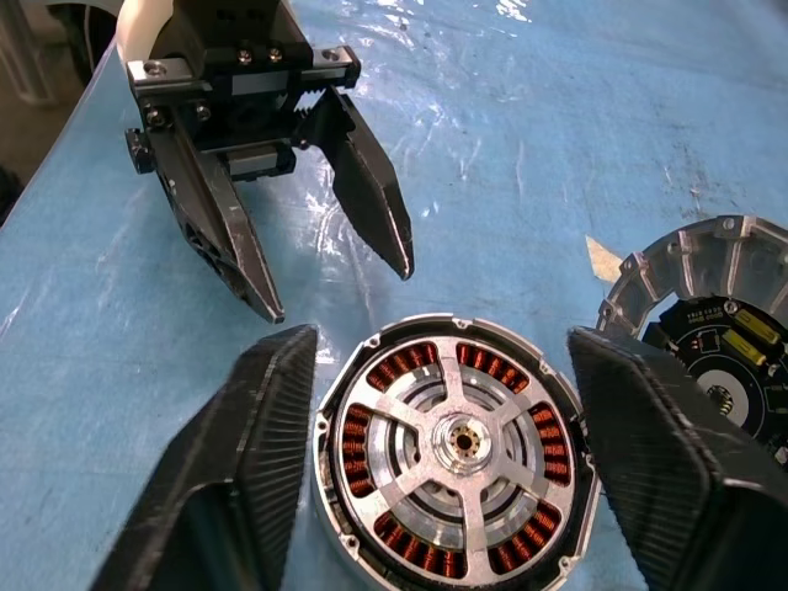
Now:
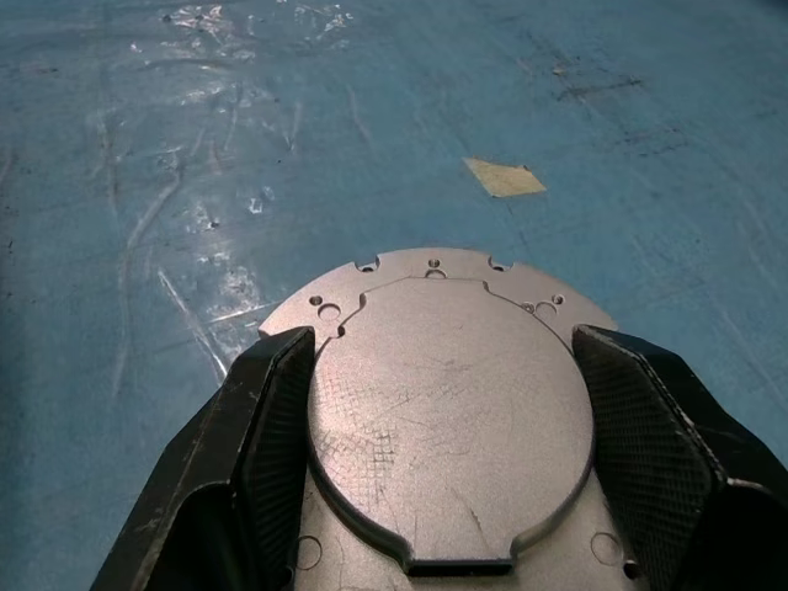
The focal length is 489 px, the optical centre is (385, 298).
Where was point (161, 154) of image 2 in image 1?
hidden
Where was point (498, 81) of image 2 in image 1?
[640, 181]
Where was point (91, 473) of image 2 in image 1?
hidden
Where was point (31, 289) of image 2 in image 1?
[265, 213]
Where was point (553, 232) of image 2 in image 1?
hidden
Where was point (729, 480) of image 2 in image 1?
on the gripper
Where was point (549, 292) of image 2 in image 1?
hidden
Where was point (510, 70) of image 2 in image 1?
[655, 175]
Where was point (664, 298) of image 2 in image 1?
hidden
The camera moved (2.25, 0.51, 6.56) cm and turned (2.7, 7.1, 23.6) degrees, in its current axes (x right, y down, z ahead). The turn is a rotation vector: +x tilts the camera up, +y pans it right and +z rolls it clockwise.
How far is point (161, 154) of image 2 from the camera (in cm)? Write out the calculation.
Same point in image 1: hidden, so can't triangulate
Depth by eye ≈ 20.5 cm
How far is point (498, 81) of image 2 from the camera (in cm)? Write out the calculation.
Same point in image 1: (640, 181)
Lens distortion: small
Corrected for the turn = (640, 181) rotated by (-2.7, -7.1, -23.6) degrees = (508, 135)
Disparity in y = 135 − 81 = 54 px
Pixels from centre = 135 − 298 = -163 px
Depth = (focal length × move down − pixels from centre × move ahead) / disparity = (489 × 0.51 − (-163) × 6.56) / 54 = (249.39 − (-1069.28)) / 54 = 1318.67 / 54 = 24.4 cm
